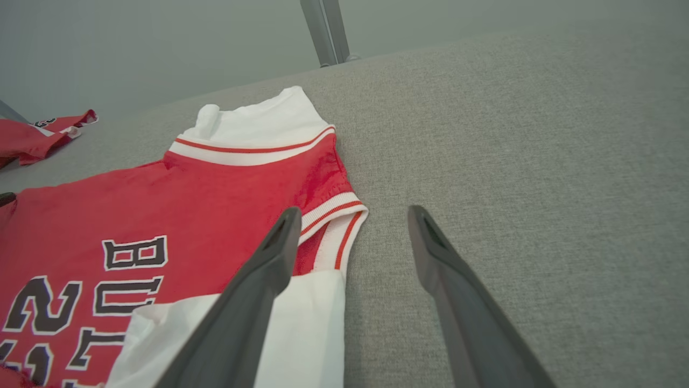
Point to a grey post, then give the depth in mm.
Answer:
(325, 29), 564 mm

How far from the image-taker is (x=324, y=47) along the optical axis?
594 mm

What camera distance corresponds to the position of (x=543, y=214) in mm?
153

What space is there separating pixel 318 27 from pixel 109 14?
0.458 metres

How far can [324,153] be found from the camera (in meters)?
0.193

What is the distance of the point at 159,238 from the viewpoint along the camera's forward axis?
0.657 feet

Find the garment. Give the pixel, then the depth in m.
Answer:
(215,189), 0.212 m

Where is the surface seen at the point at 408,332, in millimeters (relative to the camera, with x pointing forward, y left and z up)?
(134, -33, -71)

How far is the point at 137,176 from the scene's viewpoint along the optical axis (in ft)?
0.839

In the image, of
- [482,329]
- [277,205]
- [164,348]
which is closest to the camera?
[482,329]

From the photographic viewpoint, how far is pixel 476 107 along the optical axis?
22.0cm

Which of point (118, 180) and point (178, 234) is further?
point (118, 180)

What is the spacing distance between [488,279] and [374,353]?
0.231 feet

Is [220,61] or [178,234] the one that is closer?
[178,234]

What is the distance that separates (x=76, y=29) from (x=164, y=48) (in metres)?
0.202

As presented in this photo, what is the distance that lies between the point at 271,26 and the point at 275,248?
620mm

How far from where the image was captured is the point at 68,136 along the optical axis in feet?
1.273

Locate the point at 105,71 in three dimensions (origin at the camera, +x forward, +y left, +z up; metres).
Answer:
(0.647, 0.608, 0.310)

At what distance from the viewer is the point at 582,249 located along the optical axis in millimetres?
138
